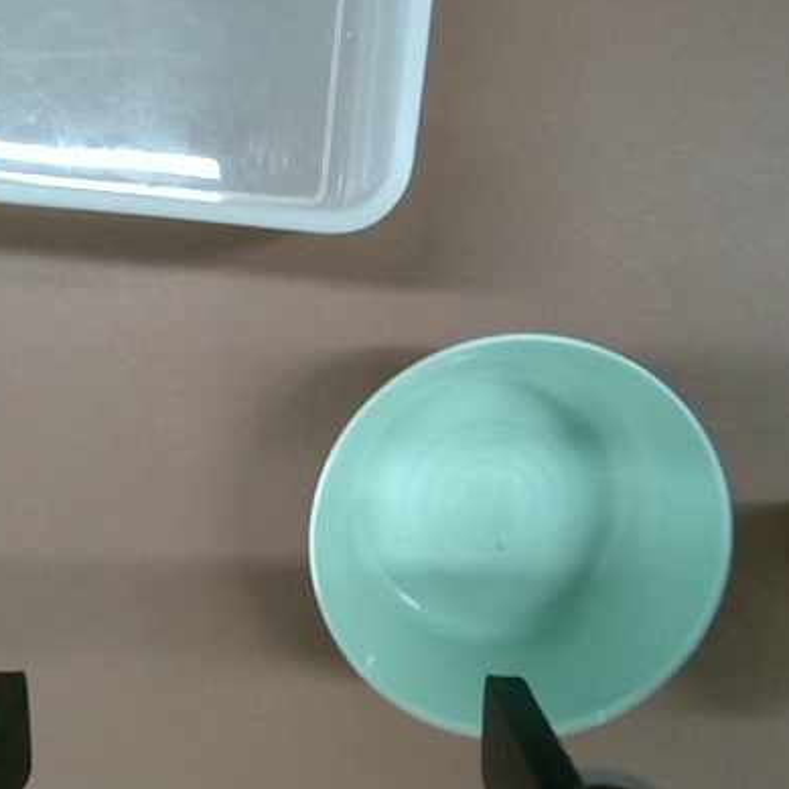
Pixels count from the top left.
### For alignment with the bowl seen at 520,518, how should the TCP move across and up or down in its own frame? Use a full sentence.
It's 0.084 m to the right and 0.022 m up in the gripper's frame.

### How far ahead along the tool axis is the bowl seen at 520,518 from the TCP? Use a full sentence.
The remaining forward travel before the fingers are even with the bowl seen at 520,518 is 0.106 m.

